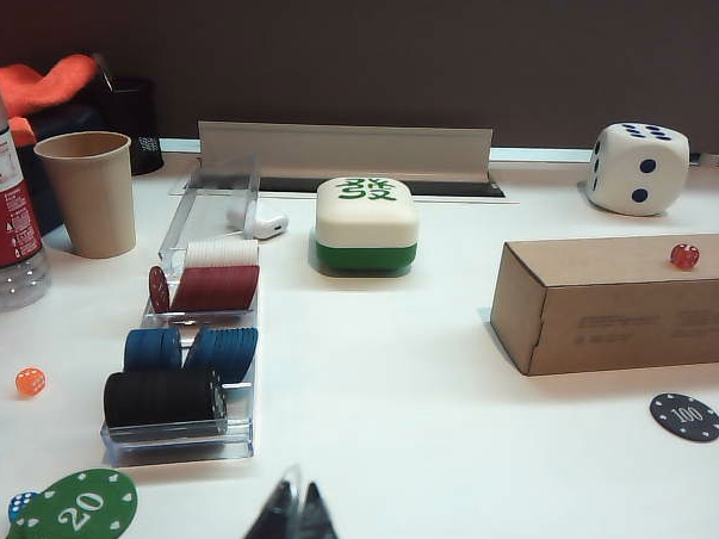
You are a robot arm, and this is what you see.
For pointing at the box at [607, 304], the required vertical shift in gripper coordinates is down.
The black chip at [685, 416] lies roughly 12 inches from the fingertips.
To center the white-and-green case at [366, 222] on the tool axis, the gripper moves 1 inch to the right and 3 inches down.
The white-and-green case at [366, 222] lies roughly 14 inches from the fingertips.
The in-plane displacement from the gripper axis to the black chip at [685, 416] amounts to 8 inches right and 6 inches down.
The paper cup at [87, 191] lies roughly 16 inches from the fingertips.
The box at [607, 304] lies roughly 12 inches from the fingertips.
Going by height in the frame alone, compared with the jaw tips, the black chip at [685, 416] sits higher.
